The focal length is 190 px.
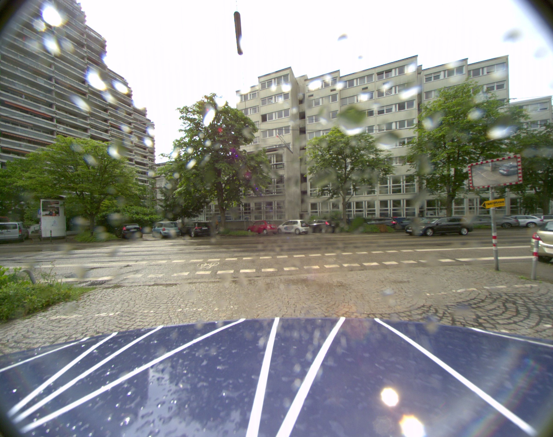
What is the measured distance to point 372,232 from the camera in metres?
19.3

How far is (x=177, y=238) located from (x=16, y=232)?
44.6 ft

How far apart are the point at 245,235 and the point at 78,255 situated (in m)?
11.0

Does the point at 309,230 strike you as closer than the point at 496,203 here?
Yes

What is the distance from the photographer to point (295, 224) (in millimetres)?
19648

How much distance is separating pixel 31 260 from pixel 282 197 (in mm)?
23751

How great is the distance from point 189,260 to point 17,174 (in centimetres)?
4051

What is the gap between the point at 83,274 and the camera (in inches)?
269

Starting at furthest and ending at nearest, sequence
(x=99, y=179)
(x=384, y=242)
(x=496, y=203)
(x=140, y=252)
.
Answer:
1. (x=496, y=203)
2. (x=99, y=179)
3. (x=384, y=242)
4. (x=140, y=252)

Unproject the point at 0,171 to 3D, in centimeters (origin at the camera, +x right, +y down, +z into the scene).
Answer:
(-4087, -718, 2866)

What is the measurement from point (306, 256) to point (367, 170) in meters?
15.5

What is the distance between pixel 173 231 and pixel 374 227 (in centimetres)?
1965

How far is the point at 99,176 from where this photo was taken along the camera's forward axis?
1959 cm

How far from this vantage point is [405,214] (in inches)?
1187

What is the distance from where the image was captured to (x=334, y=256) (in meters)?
8.79

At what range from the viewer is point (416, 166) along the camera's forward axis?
26461 millimetres

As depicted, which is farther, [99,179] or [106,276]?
[99,179]

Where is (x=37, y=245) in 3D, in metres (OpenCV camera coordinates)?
(-20.15, 2.10, 16.26)

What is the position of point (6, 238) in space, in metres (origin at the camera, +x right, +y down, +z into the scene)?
(-23.58, 1.58, 16.88)

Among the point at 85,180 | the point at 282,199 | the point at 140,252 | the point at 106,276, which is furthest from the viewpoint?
the point at 282,199

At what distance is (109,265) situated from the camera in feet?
26.7

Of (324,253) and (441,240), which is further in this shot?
(441,240)

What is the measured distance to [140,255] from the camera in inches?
393
